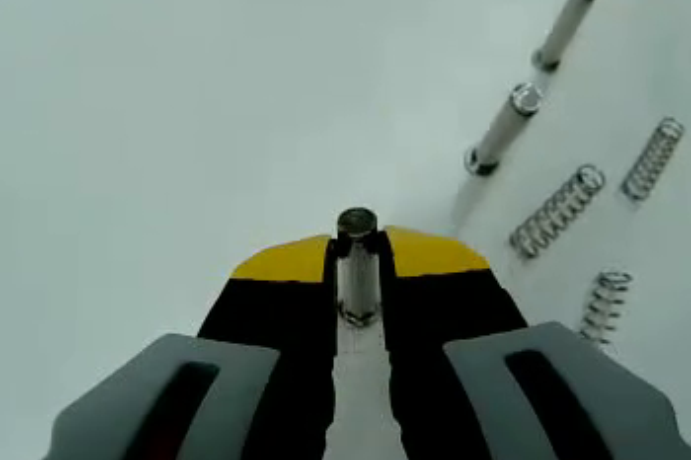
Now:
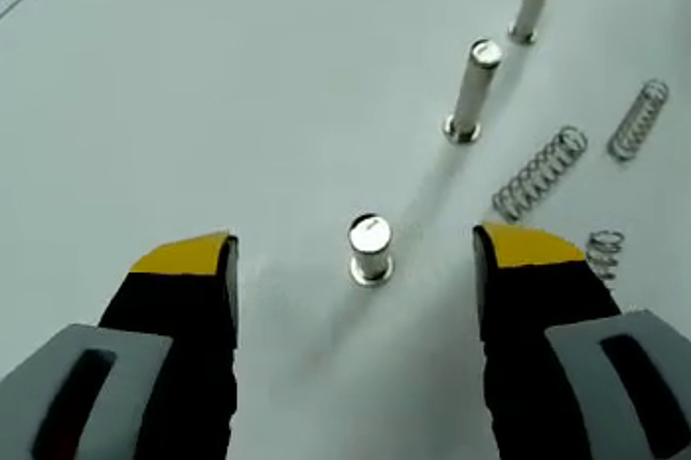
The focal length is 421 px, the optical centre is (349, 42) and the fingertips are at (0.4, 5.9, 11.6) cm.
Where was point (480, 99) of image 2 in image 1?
[510, 138]
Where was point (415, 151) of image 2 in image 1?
[433, 179]
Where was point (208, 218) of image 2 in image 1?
[223, 227]
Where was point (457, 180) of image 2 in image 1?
[476, 214]
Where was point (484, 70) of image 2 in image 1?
[521, 115]
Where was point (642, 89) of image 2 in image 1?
[658, 127]
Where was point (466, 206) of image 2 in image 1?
[484, 240]
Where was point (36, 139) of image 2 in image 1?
[32, 133]
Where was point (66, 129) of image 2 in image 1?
[64, 124]
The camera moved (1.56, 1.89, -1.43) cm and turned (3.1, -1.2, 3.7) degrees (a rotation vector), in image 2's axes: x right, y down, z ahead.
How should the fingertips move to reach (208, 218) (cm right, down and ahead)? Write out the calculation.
Match in image 1: (223, 227)
Lens distortion: too large to triangulate
Depth by eye: about 16.8 cm
Right of the camera: about -6.3 cm
Down from the camera: about 7.8 cm
Offset = (right, down, depth) - fingertips = (-6.3, 7.8, 16.8) - (0.4, 5.9, 11.6) = (-6.7, 1.9, 5.2) cm
Between the fingers? no
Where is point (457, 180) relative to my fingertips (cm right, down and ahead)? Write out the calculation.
Match in image 1: (476, 214)
Lens distortion: too large to triangulate
Depth by eye: about 17.6 cm
Right of the camera: about 4.8 cm
Down from the camera: about 6.1 cm
Offset = (right, down, depth) - fingertips = (4.8, 6.1, 17.6) - (0.4, 5.9, 11.6) = (4.4, 0.2, 6.0) cm
Between the fingers? no
